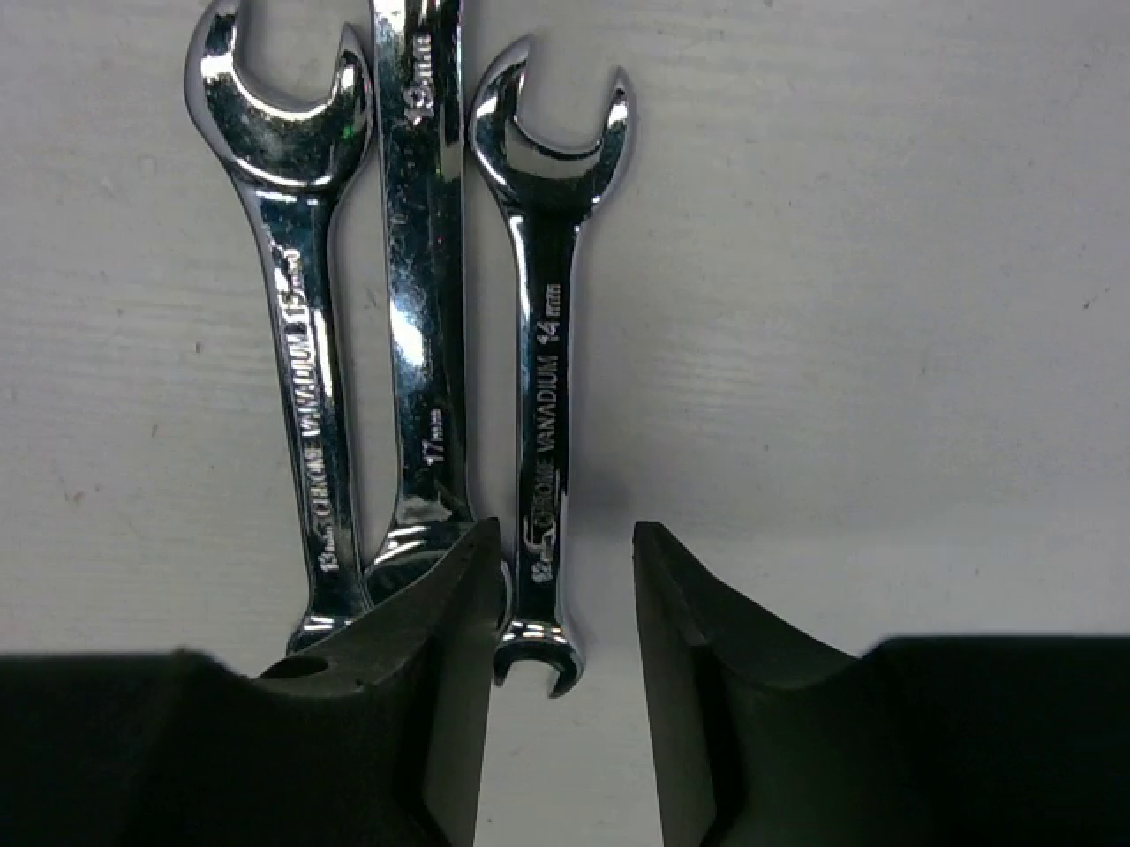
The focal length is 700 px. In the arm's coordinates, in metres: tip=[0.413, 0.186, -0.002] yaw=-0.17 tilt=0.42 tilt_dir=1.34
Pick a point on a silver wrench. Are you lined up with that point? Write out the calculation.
Silver wrench: pixel (548, 189)
Where the gripper would land: (563, 510)
Error right in the picture ≈ -0.002 m
Error up in the picture ≈ 0.070 m
Picture right, in the arm's axes = (cos(yaw), sin(yaw)) = (cos(-0.17), sin(-0.17)) = (0.986, -0.169)
Picture up, in the arm's axes = (-sin(yaw), cos(yaw)) = (0.169, 0.986)
Move = error right · picture right + error up · picture up = -0.002 · (0.986, -0.169) + 0.070 · (0.169, 0.986) = (0.010, 0.069) m
New position = tip + move = (0.413, 0.186) + (0.010, 0.069) = (0.423, 0.255) m
Distance to move = √(0.010² + 0.069²) = 0.070 m
Lined up (within 0.02 m)? 0.070 ≥ 0.02, so no
